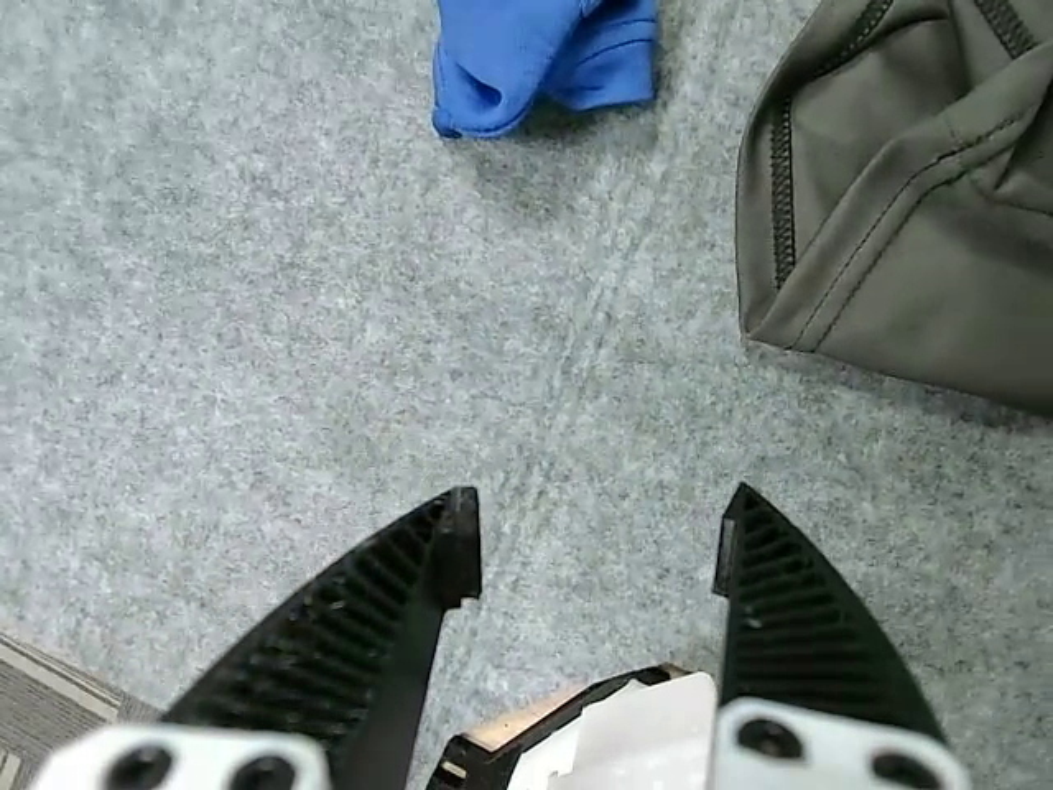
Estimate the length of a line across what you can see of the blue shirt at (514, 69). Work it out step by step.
Physical size ~ 6.9 cm
Opposite edges: (433, 69), (652, 69)
Size in pixels = 652 - 433 = 219 px
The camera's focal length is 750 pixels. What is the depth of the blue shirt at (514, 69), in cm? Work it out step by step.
Depth = focal length * physical size / size in pixels = 750 * 6.9 / 219 = 23.6 cm
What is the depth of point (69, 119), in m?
0.302
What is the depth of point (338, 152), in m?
0.274
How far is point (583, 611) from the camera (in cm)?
25.7
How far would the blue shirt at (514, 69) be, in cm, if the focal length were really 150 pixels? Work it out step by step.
Depth = focal length * physical size / size in pixels = 150 * 6.9 / 219 = 4.7 cm
